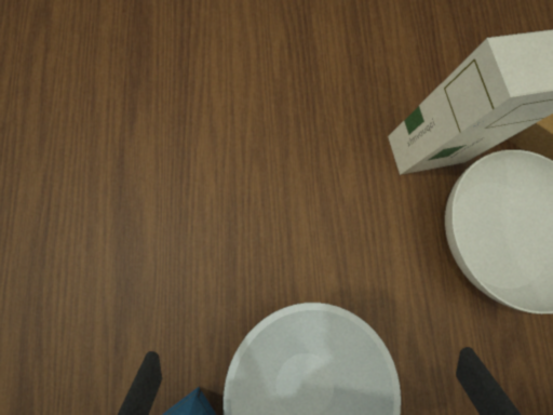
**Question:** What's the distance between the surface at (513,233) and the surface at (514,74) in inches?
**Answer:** 6.4

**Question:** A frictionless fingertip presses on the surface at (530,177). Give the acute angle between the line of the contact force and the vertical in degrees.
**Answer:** 54

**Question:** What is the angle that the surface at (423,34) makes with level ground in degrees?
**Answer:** 0

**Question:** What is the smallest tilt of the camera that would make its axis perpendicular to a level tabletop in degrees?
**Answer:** 15

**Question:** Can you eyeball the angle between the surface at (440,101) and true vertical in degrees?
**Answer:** 0

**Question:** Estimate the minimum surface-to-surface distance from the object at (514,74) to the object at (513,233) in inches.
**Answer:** 0.2

